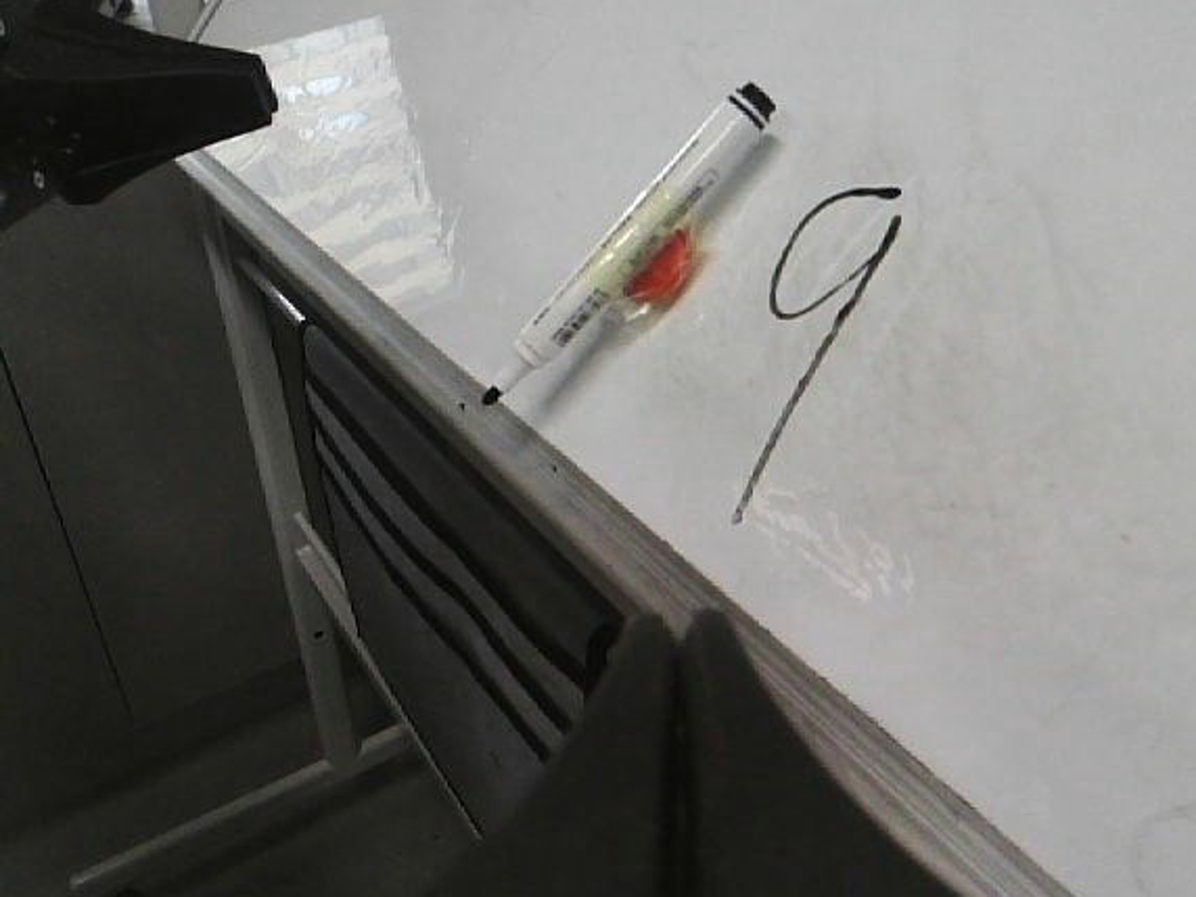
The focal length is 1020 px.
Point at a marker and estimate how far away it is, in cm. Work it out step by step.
Pixel: (657, 220)
Edge pixels: (534, 369), (770, 100)
Size in the image = √((770 - 534)² + (369 - 100)²) = 358 px
Physical size ≈ 11.7 cm
Distance from the camera = focal length × physical size / size in the image = 1020 × 11.7 / 358 = 33.3 cm
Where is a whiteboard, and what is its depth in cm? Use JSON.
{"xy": [1038, 525], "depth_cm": 24.3}
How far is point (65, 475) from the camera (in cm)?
105.9
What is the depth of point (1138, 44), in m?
0.274
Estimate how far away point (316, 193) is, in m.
0.545
